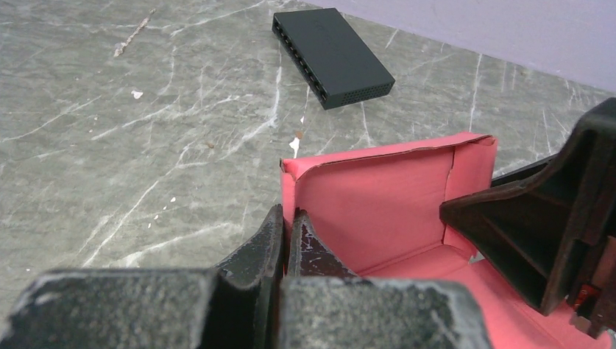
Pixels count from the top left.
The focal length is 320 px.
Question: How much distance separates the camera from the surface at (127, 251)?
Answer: I'd estimate 25.4 centimetres.

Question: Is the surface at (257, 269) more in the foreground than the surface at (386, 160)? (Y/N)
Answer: Y

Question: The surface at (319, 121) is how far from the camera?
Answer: Roughly 37.4 centimetres.

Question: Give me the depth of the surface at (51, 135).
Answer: Somewhere near 29.3 centimetres.

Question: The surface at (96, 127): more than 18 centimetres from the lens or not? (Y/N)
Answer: Y

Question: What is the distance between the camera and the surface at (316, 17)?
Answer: Roughly 44.2 centimetres from the viewpoint.

